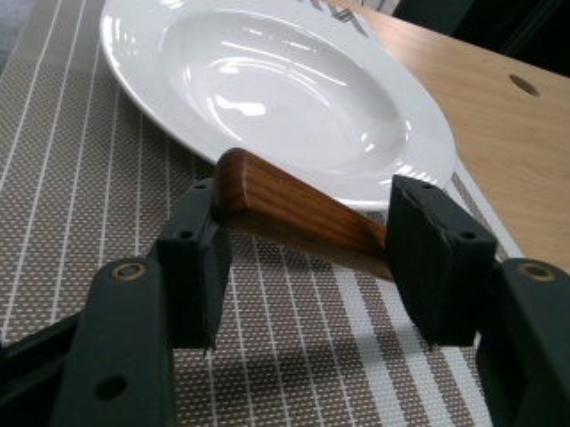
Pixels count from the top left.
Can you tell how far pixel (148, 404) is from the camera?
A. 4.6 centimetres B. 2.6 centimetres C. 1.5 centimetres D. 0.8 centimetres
A
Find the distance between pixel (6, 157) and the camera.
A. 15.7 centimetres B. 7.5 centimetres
A
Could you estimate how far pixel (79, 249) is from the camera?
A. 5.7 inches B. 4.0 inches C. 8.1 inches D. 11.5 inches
A
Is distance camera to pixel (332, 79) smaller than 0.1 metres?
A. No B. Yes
A
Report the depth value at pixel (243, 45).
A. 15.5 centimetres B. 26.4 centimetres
B
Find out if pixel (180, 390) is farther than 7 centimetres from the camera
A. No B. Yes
B
